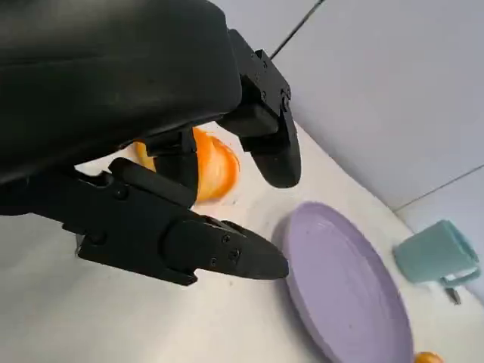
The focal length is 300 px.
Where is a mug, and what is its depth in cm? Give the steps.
Position in the image: (439, 252)
Edge pixels: (406, 277), (469, 243)
Size in the image = √((469 - 406)² + (277 - 243)²) = 72 px
Real size ≈ 10.8 cm
Distance from the camera = focal length × real size / size in the image = 300 × 10.8 / 72 = 45.0 cm
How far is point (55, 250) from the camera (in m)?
0.183
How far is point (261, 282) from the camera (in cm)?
27.8
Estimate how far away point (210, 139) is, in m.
0.262
